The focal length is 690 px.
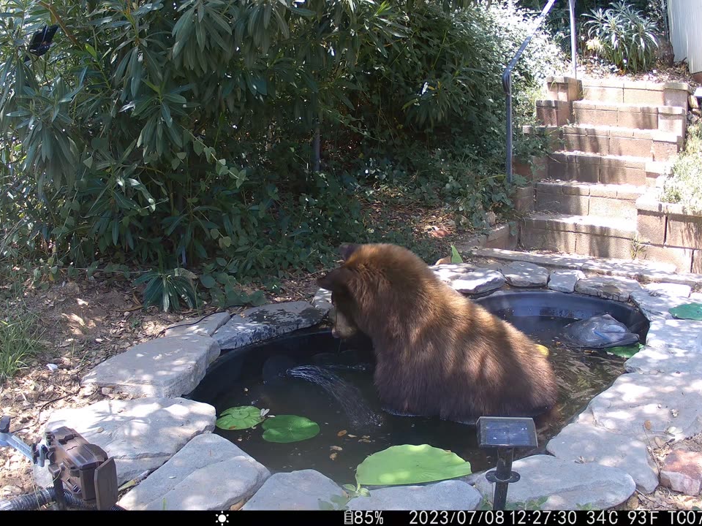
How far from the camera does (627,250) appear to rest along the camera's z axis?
7915mm

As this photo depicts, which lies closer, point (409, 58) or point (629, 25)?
point (409, 58)

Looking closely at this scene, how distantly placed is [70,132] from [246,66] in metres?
1.31

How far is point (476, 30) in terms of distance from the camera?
9453 millimetres

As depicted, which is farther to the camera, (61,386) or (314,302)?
(314,302)

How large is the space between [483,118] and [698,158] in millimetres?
2745

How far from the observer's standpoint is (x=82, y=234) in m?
5.64

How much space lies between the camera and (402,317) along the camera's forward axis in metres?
4.10

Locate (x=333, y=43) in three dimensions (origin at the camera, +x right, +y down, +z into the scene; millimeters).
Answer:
(-137, -1755, 5517)

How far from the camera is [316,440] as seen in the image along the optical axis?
399 cm

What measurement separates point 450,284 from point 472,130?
4.08 metres

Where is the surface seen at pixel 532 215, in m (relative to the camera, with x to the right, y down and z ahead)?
(2.30, -0.60, 8.70)

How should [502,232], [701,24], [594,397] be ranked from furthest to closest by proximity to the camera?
[701,24] → [502,232] → [594,397]

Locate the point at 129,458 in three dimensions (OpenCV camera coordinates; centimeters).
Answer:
(-108, 96, 339)

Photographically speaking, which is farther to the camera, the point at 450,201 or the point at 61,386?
the point at 450,201

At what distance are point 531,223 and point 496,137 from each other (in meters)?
1.49

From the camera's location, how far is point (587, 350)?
5225mm

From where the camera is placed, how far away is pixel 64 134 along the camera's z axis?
456 cm

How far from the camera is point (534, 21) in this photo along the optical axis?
11167 millimetres

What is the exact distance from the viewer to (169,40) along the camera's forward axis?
4.70 meters

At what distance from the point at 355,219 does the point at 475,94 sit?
3379mm

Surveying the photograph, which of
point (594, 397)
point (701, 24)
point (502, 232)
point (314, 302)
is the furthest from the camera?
point (701, 24)

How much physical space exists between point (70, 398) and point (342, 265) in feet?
5.99
